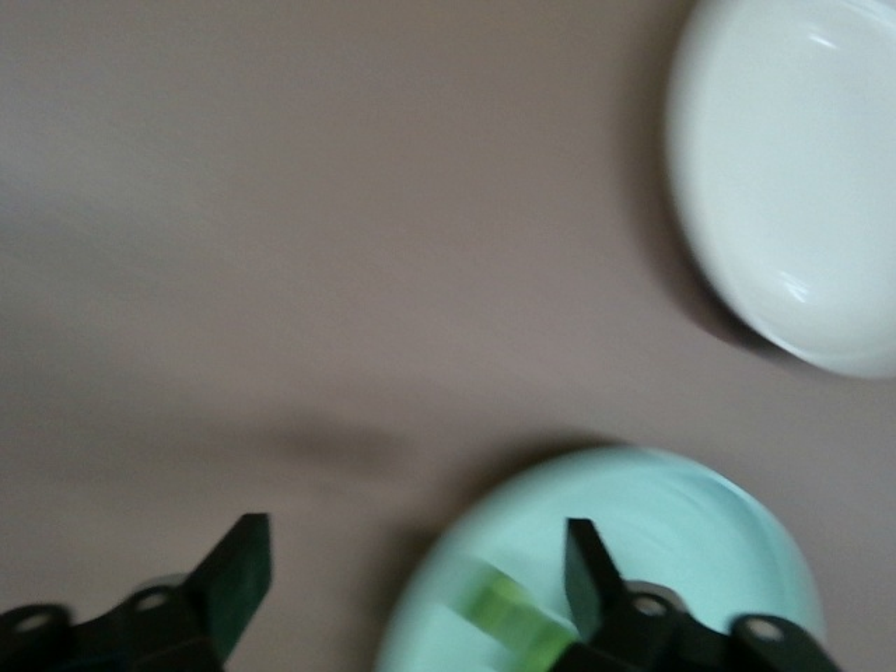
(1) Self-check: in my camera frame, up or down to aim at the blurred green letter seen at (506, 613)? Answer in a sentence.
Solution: For the fingers to point right at the blurred green letter seen at (506, 613), the wrist-cam view says move down.
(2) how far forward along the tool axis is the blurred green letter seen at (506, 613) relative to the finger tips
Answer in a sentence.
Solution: The fingertips would draw level with the blurred green letter seen at (506, 613) after a forward move of 6.3 cm.
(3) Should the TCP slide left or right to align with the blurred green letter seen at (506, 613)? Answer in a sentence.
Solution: In this image, the blurred green letter seen at (506, 613) sits on the gripper's right.
